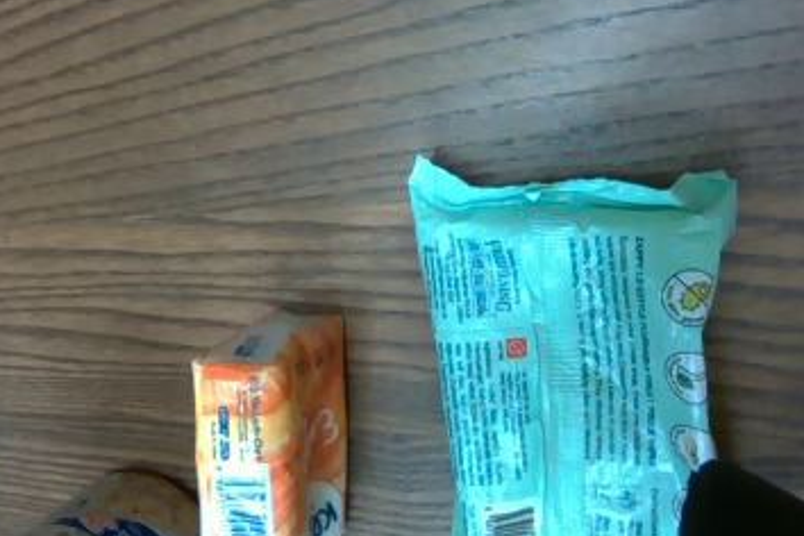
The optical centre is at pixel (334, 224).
Quick one: the orange packet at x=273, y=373 relative to the gripper fingertips, in mm, axes x right, y down, z forward?
Answer: (-15, 3, 92)
Assuming the axes x right, y down, z forward, what is the location of the barcode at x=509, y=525 in mm relative to the camera?
Answer: (47, 81, 197)
